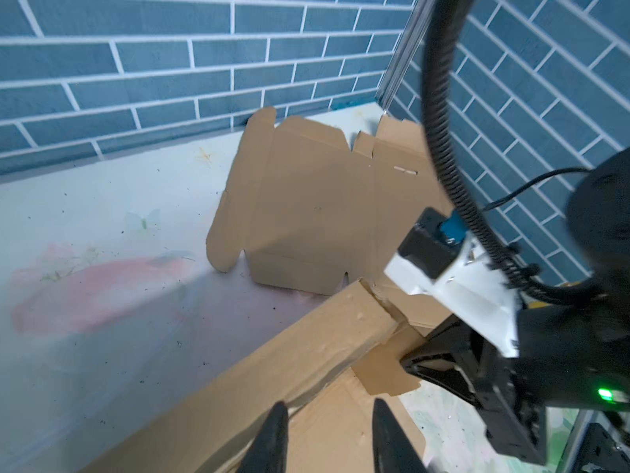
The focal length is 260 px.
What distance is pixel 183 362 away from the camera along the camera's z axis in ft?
0.99

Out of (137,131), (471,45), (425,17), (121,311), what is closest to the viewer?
(121,311)

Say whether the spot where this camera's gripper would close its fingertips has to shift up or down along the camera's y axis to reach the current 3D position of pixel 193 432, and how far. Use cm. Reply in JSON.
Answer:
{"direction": "down", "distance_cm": 4.5}

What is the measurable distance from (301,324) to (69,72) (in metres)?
0.41

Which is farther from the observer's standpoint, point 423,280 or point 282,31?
point 282,31

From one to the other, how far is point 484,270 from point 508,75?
1.804 feet

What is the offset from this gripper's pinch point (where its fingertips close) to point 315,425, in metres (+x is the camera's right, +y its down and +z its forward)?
(-0.002, 0.152, 0.208)

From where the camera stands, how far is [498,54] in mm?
528

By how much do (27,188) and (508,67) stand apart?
31.43 inches

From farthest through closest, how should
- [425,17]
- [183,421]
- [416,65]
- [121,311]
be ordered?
[416,65], [425,17], [121,311], [183,421]

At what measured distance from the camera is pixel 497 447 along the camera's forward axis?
0.505ft

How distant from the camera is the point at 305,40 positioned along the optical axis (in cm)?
50.3

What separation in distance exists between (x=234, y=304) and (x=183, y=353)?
77 mm

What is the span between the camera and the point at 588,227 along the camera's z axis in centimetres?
9.9

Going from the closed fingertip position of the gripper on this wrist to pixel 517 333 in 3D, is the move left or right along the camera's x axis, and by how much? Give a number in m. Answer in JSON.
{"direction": "right", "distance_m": 0.124}

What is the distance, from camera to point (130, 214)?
38.1 centimetres

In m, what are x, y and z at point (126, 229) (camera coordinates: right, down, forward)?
(-0.250, -0.006, 0.368)

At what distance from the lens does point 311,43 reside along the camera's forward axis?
0.51m

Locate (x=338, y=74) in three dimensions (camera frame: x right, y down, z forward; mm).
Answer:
(53, -329, 610)

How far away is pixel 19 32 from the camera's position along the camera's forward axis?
30.5 cm

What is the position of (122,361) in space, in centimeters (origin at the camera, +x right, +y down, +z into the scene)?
(-21.0, 12.8, 29.0)

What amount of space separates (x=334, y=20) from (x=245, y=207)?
359 millimetres

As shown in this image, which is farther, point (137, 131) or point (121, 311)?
point (137, 131)

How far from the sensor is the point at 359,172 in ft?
1.78

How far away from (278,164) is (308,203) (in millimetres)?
92

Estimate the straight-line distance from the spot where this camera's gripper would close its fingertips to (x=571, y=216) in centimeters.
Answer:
12.5
